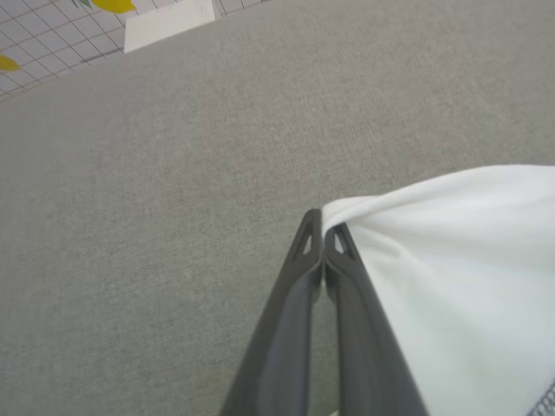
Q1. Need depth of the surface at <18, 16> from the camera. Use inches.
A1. 25.3 inches.

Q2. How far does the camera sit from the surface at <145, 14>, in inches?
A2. 27.2 inches.

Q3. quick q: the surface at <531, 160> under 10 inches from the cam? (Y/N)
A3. Y.

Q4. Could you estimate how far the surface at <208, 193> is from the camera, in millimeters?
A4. 190 millimeters.

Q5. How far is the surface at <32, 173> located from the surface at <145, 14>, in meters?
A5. 0.635 meters.

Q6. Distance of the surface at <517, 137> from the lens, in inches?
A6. 6.0 inches.

